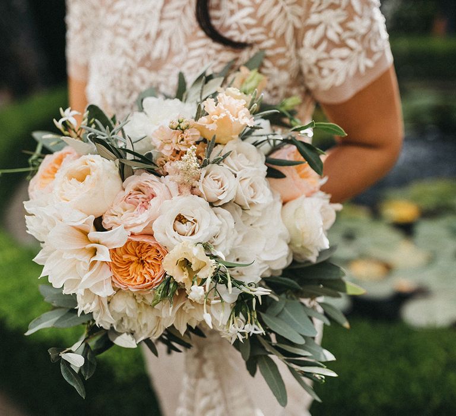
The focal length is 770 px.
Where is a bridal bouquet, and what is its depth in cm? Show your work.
Position in the image: (188, 227)
Opposite edges: (29, 192), (359, 289)
Apparent span = √((359 - 29)² + (289 - 192)²) = 344 px
Real span ≈ 40.5 cm
Distance from the camera = focal length × real span / apparent span = 770 × 40.5 / 344 = 90.7 cm
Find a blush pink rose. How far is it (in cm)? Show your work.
Position in the image: (138, 204)
Opposite edges: (107, 229), (163, 179)
Apparent span = √((163 - 107)² + (229 - 179)²) = 75 px
Real span ≈ 8.6 cm
Distance from the camera = focal length × real span / apparent span = 770 × 8.6 / 75 = 88.3 cm
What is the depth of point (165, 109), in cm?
93.7
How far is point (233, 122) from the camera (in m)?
0.883
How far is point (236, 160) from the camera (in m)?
0.906
